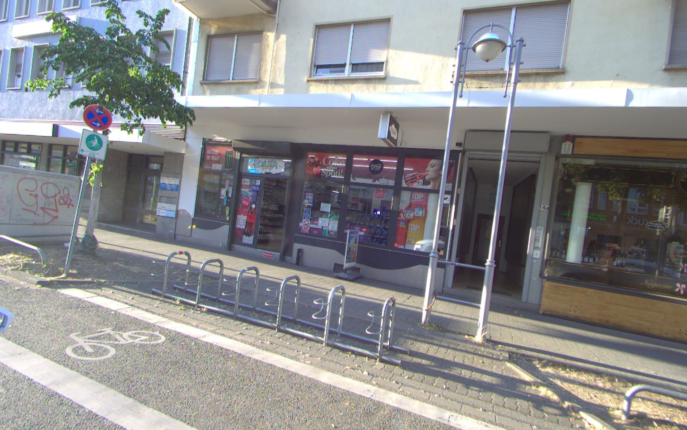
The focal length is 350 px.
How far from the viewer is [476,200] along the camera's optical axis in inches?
522

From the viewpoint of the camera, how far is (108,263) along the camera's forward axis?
281 inches

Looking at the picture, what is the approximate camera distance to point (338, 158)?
30.9ft

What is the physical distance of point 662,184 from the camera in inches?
265

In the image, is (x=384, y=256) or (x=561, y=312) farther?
(x=384, y=256)

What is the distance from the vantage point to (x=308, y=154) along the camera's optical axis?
9764mm

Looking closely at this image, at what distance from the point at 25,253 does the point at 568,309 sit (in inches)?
418

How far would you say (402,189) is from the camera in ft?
28.5

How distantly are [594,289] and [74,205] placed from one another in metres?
12.0

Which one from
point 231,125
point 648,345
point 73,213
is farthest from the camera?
point 231,125

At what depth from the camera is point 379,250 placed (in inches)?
351

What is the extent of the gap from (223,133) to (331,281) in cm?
605

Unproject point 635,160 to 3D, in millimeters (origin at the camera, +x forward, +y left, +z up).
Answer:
(6810, -5595, 1191)

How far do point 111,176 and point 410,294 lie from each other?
40.0ft

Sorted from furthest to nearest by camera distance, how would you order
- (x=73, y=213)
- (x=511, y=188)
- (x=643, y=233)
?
(x=643, y=233) → (x=511, y=188) → (x=73, y=213)

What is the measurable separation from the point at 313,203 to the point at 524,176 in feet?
20.3

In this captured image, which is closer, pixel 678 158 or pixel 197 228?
pixel 678 158

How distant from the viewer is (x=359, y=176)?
9.15 metres

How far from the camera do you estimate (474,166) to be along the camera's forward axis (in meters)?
9.75

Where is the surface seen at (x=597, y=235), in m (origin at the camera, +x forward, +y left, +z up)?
(15.53, -11.10, -0.48)

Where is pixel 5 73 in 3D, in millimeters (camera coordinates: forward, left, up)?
(15881, 15258, 6541)

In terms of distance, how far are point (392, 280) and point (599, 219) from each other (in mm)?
12151

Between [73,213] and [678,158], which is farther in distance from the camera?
[73,213]
